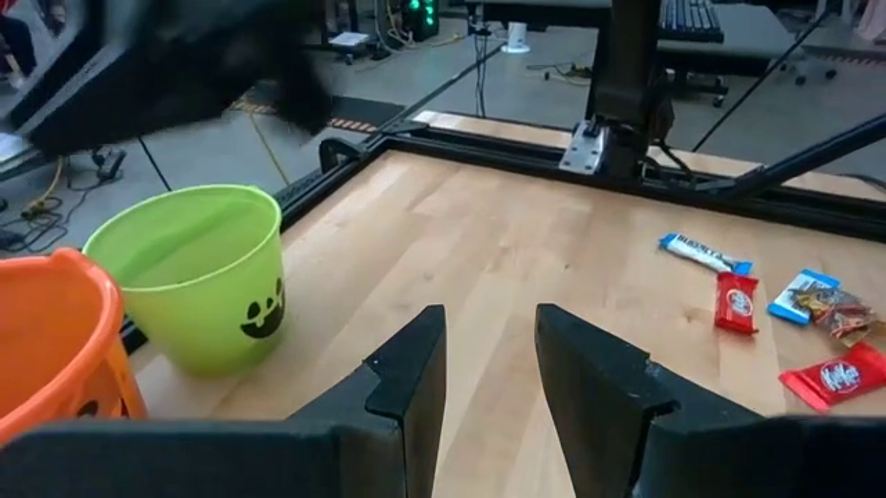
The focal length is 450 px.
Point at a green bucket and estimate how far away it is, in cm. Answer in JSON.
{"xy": [188, 253], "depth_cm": 42.1}
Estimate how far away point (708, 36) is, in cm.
103.0
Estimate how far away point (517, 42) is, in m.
4.88
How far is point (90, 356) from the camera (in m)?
0.24
